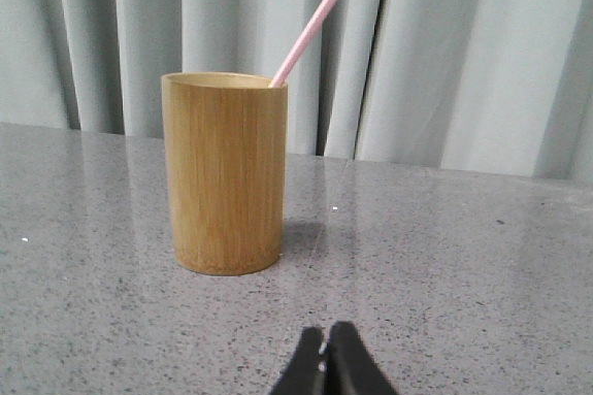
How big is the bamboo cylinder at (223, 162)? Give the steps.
Real size: about 14.7 cm
Edges: (223, 73), (223, 274)
Apparent size = 274 - 73 = 201 px
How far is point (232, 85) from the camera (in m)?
0.38
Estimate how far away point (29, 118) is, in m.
0.72
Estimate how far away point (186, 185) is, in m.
0.33
